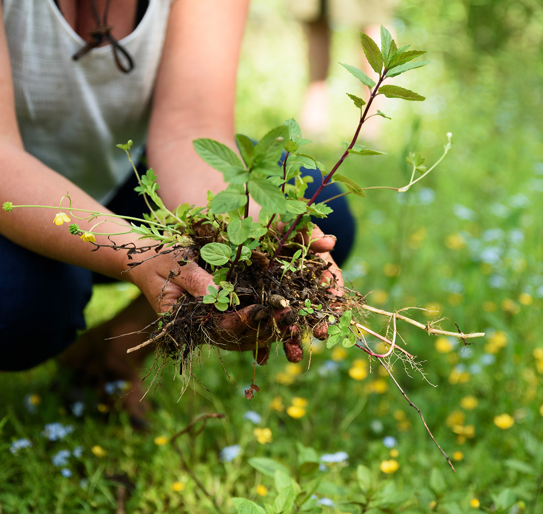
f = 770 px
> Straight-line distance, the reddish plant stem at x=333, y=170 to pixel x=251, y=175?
About 10.1 centimeters apart.
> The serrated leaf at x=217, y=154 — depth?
62.3 centimeters or so.
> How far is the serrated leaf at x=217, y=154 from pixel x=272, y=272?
Close to 16.0 centimeters.
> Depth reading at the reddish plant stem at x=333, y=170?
It's roughly 68.8 centimeters from the lens.
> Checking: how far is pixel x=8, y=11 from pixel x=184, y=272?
About 40.1 centimeters.
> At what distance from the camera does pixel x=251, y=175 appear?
Depth: 61.7 centimeters.
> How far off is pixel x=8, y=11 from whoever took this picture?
Looks like 87.8 centimeters.
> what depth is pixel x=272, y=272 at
74.1 centimeters, roughly.
